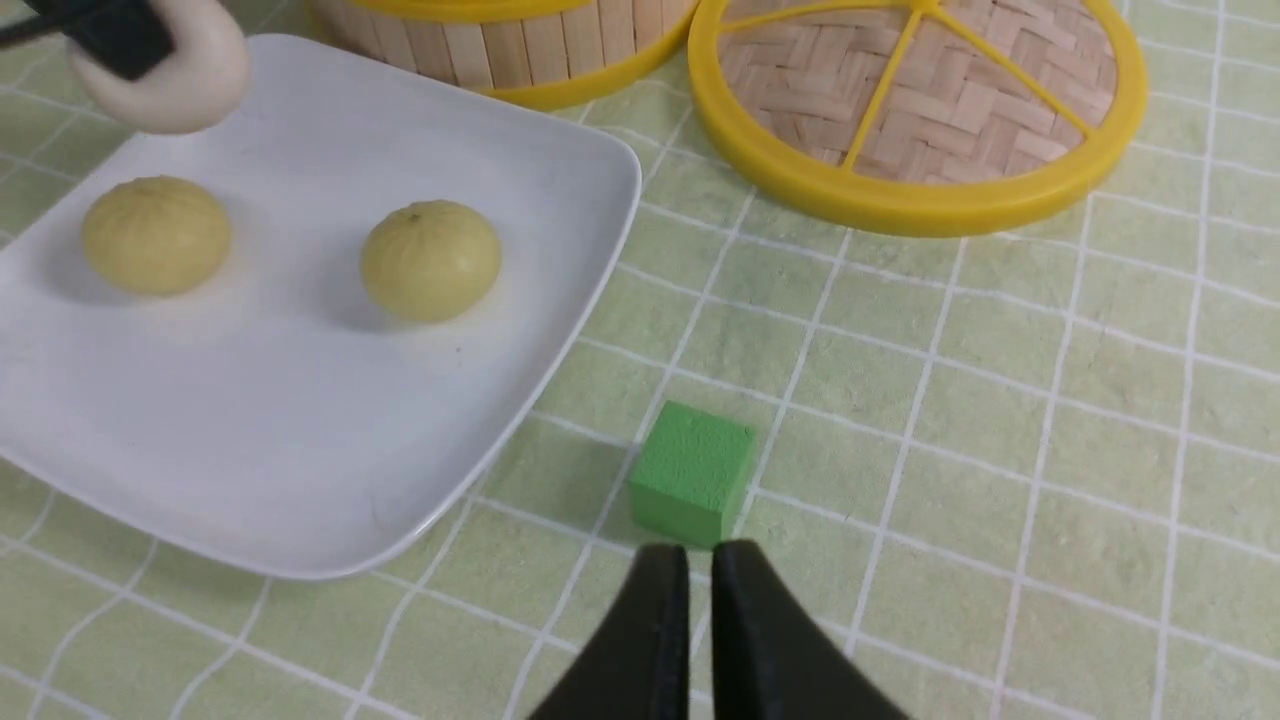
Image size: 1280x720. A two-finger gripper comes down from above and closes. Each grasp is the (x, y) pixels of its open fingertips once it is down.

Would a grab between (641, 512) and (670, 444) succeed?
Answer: No

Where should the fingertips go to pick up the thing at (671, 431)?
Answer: [[620, 465], [766, 517]]

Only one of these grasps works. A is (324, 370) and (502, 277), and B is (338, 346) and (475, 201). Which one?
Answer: B

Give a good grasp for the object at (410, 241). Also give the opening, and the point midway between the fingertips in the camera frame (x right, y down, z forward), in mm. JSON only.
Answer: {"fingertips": [[344, 308], [528, 249]], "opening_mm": 77, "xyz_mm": [-90, -40, 372]}

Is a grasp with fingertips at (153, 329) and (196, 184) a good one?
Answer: Yes

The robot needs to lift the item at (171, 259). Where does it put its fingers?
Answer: [[64, 299], [271, 213]]

